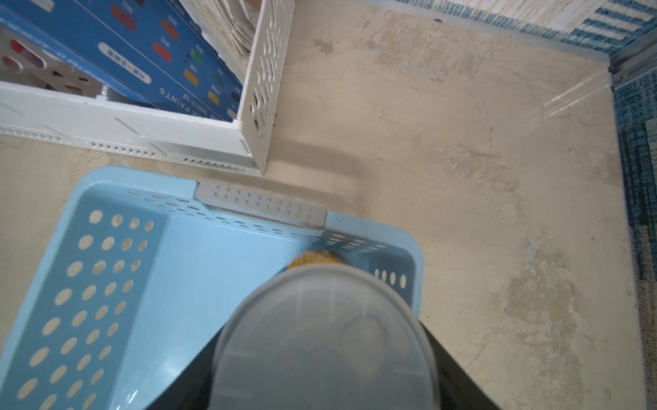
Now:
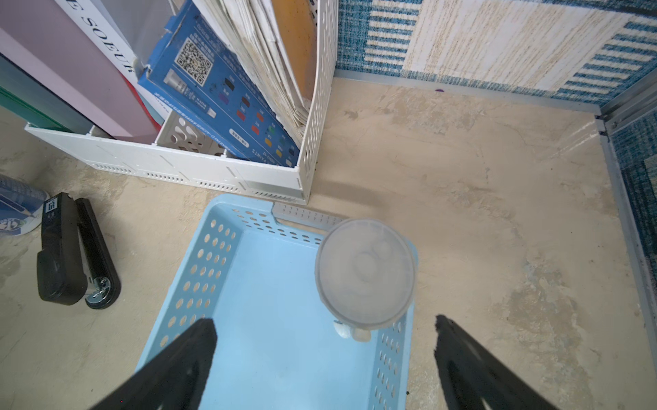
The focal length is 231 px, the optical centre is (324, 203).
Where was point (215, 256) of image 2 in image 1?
[114, 264]
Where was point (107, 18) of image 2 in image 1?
out of view
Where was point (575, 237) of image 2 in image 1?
[578, 212]
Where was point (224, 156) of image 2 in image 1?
[103, 98]
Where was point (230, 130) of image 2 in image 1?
[103, 47]
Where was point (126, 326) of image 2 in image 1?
out of view
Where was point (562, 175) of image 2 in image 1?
[570, 138]
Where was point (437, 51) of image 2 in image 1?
out of view
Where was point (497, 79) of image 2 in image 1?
[507, 11]
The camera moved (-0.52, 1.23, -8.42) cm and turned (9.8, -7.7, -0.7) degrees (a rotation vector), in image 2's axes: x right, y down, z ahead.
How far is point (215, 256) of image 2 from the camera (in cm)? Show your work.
In image 1: (114, 264)
Lens distortion: small
With the camera's turn undone = (114, 264) rotated by (-9.8, 7.7, 0.7) degrees = (154, 297)
Shift in x = 154 - 215 = -61 px
Pixels from centre = 154 - 324 = -170 px
Depth = (focal length * move right - pixels from centre * move ahead) / shift = (231 * (-0.52) - (-170) * (-8.42)) / (-61) = (-120.12 - 1431.4) / (-61) = -1551.52 / (-61) = 25.4 cm
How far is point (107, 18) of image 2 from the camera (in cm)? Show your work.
In image 1: out of view, so can't triangulate
Estimated depth ~ 19.6 cm
